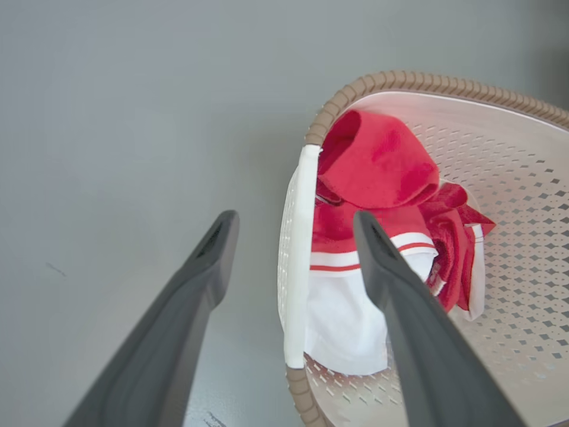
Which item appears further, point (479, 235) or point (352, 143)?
point (479, 235)

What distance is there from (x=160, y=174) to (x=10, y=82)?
0.149 meters

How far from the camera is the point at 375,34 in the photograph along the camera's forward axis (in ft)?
1.076

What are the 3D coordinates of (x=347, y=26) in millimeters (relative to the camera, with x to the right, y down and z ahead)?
(72, -212, 320)

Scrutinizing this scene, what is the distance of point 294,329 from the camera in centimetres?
12.2

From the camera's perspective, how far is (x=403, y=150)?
18.1cm

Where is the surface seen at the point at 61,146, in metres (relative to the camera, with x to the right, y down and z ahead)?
(-0.193, -0.058, 0.245)

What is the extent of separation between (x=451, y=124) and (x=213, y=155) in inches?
8.14

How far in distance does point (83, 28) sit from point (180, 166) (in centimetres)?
15.5

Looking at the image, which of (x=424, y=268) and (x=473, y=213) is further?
(x=473, y=213)

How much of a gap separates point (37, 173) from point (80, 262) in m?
0.084

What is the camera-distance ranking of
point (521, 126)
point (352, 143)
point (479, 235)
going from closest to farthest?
point (352, 143), point (521, 126), point (479, 235)

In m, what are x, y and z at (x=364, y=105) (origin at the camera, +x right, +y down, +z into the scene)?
(0.049, -0.065, 0.173)

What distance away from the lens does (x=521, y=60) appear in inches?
15.06

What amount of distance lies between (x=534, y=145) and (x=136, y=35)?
0.368m

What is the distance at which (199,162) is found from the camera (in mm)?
273

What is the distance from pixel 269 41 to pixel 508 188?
0.931 ft

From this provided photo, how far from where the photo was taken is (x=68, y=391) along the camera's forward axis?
238 millimetres

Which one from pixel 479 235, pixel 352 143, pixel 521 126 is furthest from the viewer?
pixel 479 235

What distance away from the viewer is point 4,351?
0.227 meters

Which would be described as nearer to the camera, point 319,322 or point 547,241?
point 319,322

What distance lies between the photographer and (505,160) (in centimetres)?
26.0

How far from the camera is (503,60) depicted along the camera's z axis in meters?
0.374
